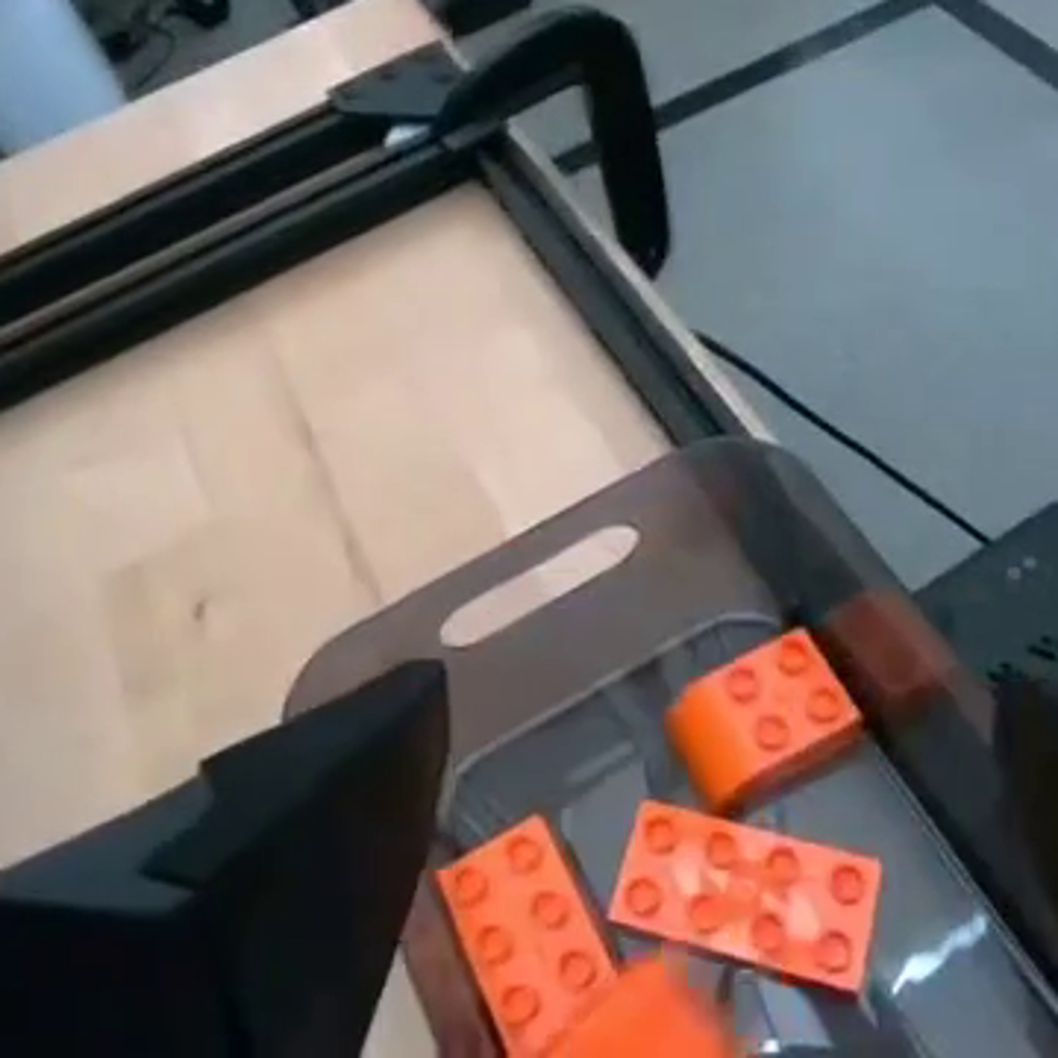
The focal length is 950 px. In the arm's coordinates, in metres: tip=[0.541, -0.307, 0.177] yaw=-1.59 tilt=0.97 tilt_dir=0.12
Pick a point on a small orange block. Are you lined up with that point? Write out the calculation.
Small orange block: pixel (753, 894)
Spot straight below the gripper: (809, 945)
Error right in the picture ≈ -0.012 m
Error up in the picture ≈ 0.013 m
Picture right, in the arm's axes = (cos(yaw), sin(yaw)) = (cos(-1.59), sin(-1.59)) = (-0.019, -1.000)
Picture up, in the arm's axes = (-sin(yaw), cos(yaw)) = (1.000, -0.019)
Move = error right · picture right + error up · picture up = -0.012 · (-0.019, -1.000) + 0.013 · (1.000, -0.019) = (0.013, 0.012) m
Target = tip + move = (0.541, -0.307) + (0.013, 0.012) = (0.554, -0.295) m
Length of the move = √(0.013² + 0.012²) = 0.018 m
Lined up (within 0.02 m)? 0.018 < 0.02, so yes
